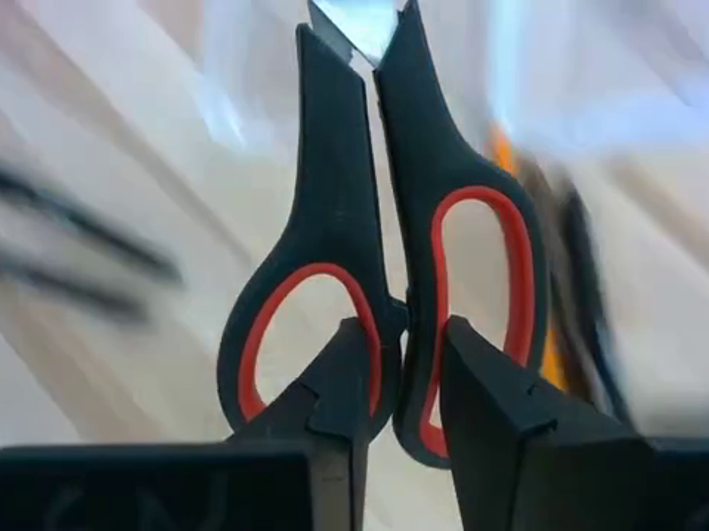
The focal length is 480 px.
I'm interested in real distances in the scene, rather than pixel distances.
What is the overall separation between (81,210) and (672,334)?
0.286 m

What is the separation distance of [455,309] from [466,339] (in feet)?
0.394

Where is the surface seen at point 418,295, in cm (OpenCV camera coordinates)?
(1.3, 0.6, 10.0)

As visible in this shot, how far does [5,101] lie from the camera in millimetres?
271

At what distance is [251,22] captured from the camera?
0.782 ft

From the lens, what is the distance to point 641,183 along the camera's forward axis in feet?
0.636

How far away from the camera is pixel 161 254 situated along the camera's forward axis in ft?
0.801

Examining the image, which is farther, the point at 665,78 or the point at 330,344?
the point at 665,78

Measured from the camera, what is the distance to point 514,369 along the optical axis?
7.8 centimetres

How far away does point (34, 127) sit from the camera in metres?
0.266

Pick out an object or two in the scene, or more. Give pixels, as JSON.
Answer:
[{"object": "closed blades", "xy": [358, 28]}]

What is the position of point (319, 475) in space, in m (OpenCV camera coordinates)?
(-0.002, 0.015, 0.033)

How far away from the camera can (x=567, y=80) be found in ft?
0.665

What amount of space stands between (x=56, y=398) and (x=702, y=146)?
12.84 inches

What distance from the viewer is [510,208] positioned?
10.4 cm

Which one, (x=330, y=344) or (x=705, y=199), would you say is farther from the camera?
(x=705, y=199)

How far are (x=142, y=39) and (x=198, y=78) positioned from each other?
42 mm

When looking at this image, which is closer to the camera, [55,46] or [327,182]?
[327,182]
